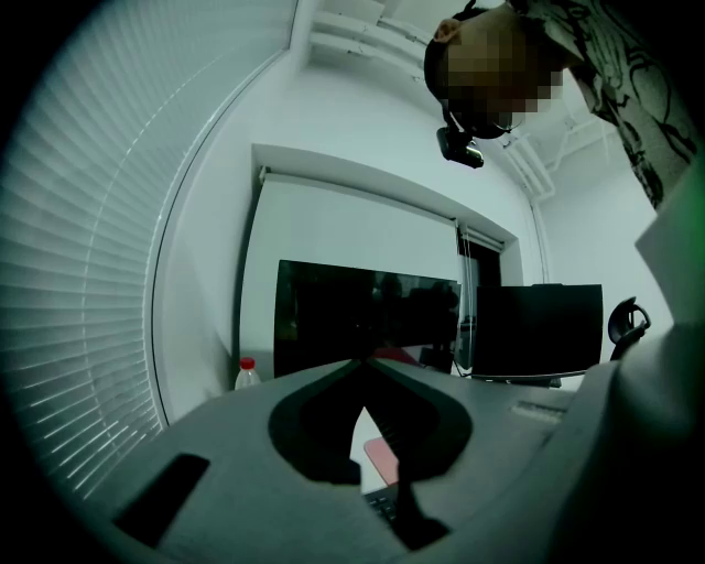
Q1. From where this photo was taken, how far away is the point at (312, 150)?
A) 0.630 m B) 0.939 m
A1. A)

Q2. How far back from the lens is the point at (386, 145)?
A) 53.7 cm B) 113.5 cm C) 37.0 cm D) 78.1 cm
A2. D)

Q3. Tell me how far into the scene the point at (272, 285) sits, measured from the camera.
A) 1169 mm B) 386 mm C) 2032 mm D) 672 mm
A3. D)

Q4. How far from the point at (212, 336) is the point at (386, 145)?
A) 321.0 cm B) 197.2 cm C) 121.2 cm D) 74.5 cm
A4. C)

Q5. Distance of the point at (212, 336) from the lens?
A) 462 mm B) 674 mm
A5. A)

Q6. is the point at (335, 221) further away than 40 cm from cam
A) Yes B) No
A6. A)

